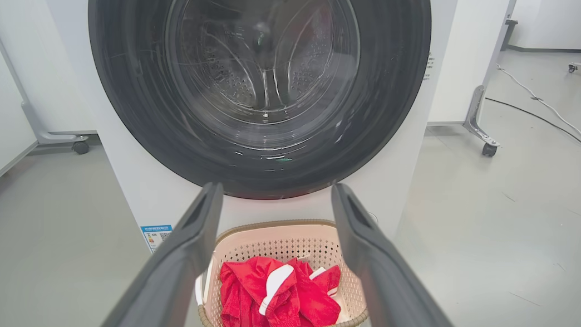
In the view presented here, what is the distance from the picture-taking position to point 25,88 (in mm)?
940

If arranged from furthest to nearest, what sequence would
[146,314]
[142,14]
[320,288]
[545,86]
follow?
[545,86] > [320,288] > [142,14] > [146,314]

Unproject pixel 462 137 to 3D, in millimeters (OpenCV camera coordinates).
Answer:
(734, -111, 1175)

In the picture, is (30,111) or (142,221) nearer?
(142,221)

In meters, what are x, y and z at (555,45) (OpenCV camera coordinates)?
(2.580, -1.153, 2.605)

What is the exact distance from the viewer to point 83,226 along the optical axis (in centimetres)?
72.3

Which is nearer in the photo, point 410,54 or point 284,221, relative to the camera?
point 410,54

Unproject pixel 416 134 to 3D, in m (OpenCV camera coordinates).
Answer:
(0.227, -0.052, 0.496)

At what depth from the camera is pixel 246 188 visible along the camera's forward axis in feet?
1.55

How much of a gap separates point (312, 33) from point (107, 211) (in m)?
0.76

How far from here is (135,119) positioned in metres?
0.40

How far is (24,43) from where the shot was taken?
2.803ft

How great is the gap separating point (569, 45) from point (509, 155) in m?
2.71

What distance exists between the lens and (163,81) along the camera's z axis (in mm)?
405

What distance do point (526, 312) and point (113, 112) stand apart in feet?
2.77

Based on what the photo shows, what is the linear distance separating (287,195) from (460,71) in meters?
0.91

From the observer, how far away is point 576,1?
2.38 metres

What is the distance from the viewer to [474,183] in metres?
0.90

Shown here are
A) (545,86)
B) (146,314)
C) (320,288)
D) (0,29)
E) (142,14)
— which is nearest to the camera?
(146,314)

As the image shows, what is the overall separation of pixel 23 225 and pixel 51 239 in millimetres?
134

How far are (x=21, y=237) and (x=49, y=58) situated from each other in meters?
0.61

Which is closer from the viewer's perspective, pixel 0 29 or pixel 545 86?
pixel 0 29

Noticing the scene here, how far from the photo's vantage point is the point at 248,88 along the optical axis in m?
0.46
